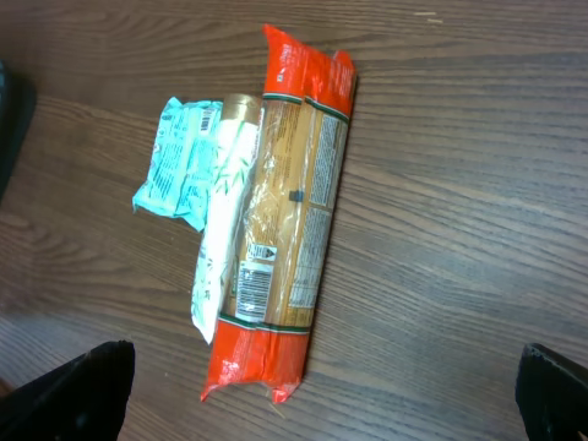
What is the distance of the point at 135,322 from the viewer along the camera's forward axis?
0.428 m

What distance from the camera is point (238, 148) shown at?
1.122 feet

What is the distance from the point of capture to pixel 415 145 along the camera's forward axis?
1.070 feet

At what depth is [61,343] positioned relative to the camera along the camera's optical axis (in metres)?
0.470

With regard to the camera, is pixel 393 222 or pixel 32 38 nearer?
pixel 393 222

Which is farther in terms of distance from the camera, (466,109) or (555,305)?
(466,109)

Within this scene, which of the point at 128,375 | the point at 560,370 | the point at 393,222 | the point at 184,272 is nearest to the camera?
the point at 560,370

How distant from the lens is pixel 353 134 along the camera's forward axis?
352 mm

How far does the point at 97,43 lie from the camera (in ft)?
1.721

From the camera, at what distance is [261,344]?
11.99 inches

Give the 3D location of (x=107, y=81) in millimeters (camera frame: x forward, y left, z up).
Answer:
(505, 229, 172)

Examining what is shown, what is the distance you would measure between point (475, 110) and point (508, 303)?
0.500 ft

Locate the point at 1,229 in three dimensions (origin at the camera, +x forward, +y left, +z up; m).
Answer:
(0.550, 0.385, -0.012)

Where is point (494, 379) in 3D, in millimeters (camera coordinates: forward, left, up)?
(276, -145, -115)

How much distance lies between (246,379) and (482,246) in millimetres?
205

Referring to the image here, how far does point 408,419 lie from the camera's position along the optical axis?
297 mm

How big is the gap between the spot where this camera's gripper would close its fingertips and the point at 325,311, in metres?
0.249

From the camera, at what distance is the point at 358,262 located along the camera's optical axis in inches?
13.11

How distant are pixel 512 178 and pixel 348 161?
13.4cm

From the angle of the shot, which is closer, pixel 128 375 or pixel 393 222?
pixel 128 375

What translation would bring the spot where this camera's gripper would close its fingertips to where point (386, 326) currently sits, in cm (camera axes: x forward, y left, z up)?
(22.0, -6.8, -5.1)

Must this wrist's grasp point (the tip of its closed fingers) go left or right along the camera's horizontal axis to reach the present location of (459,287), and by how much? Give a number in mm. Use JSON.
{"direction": "right", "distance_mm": 121}

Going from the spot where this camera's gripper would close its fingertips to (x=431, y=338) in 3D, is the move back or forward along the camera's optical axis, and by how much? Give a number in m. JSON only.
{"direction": "forward", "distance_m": 0.204}

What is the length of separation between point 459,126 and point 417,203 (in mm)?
71

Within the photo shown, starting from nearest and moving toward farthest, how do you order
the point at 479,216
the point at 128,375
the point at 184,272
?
the point at 128,375 → the point at 479,216 → the point at 184,272

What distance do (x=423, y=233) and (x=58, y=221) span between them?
1.430 ft

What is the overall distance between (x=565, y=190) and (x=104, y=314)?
0.457 metres
